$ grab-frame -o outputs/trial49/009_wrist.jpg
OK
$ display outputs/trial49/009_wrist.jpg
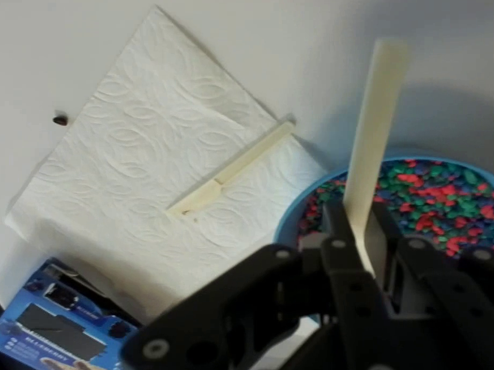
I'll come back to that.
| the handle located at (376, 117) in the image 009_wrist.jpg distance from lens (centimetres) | 13.8 |
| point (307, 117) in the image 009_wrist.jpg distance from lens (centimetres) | 28.1 |
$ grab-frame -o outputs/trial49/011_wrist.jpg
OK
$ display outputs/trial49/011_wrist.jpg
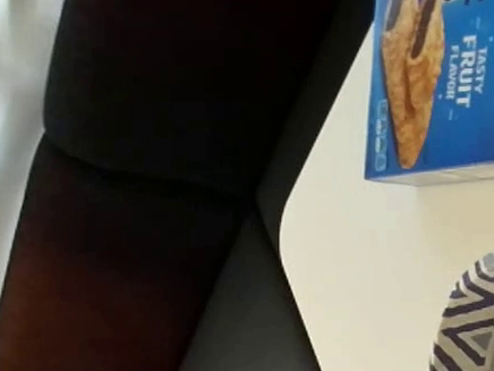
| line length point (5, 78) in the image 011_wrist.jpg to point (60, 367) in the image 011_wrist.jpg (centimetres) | 57.6 |
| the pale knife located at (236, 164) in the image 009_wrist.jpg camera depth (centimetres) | 31.4 |
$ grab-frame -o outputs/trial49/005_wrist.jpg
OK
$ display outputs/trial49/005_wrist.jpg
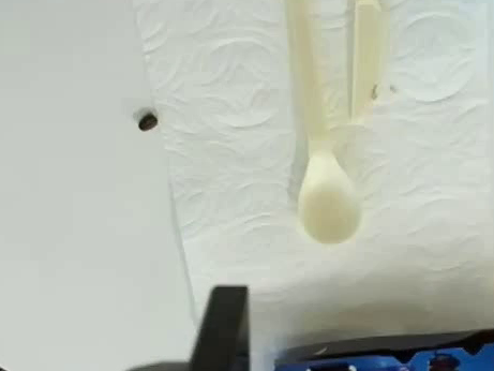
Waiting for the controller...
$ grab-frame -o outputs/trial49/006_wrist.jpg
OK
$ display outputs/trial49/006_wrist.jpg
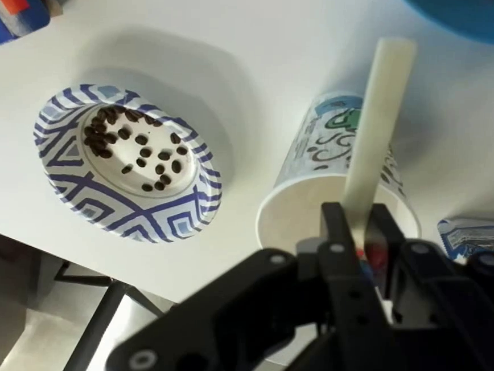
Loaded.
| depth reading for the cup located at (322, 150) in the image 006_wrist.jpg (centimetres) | 22.0 |
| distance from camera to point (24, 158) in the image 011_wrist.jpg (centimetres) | 140.7 |
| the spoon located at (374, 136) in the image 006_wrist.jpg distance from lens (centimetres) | 14.2 |
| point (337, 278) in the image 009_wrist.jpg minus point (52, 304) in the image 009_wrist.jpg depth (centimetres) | -30.6 |
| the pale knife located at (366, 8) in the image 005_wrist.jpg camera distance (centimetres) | 40.8 |
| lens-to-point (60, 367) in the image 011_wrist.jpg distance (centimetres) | 162.5 |
